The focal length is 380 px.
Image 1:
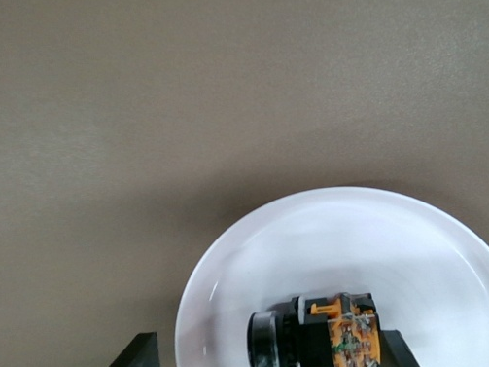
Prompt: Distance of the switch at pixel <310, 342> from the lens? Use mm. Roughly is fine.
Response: 186 millimetres

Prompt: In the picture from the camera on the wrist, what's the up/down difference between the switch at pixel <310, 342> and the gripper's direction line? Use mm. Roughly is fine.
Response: Down by 13 millimetres

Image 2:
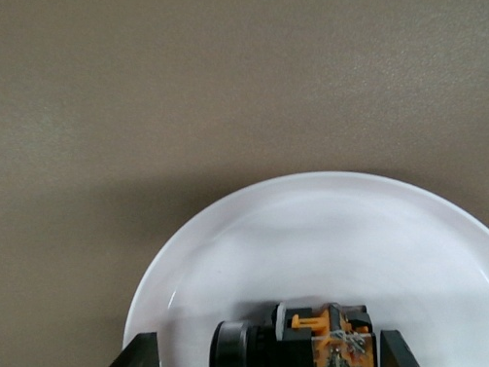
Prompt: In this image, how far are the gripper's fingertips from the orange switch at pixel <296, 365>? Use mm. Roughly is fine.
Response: 20 millimetres

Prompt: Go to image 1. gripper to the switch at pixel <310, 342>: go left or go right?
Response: Right

